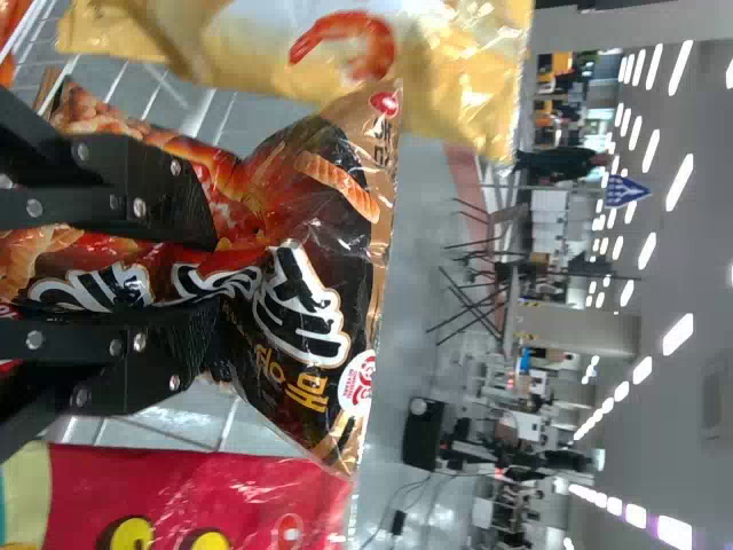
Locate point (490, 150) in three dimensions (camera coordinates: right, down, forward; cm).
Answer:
(6.1, -6.3, 23.2)

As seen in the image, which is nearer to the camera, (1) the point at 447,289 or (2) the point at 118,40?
(2) the point at 118,40

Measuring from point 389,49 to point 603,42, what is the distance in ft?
9.631

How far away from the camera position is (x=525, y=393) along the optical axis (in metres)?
5.770

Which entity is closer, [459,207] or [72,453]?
[72,453]

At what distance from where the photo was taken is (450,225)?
4718mm

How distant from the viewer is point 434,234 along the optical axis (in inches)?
169.08

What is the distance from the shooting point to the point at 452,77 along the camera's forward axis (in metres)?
0.217

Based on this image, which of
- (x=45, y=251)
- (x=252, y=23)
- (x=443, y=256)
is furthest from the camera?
(x=443, y=256)

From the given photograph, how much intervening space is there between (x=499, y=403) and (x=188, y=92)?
6101 millimetres

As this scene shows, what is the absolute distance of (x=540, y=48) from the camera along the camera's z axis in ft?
8.835

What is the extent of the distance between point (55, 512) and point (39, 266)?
8.9cm

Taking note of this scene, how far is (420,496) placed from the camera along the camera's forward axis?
13.760 feet

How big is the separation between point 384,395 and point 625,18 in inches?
110.83

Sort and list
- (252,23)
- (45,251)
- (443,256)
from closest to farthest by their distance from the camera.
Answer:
1. (45,251)
2. (252,23)
3. (443,256)

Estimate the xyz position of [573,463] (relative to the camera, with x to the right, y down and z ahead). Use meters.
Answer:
(1.625, 1.545, 3.611)

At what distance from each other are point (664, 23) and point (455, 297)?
308.6 centimetres

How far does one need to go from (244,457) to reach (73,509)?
6.1cm

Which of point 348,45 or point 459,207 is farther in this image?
point 459,207

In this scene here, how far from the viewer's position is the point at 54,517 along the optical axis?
0.521 feet

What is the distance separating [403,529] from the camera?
12.632 ft

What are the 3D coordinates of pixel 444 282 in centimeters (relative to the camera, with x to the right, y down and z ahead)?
(74.6, 10.3, 460.4)

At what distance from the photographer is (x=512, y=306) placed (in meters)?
4.020
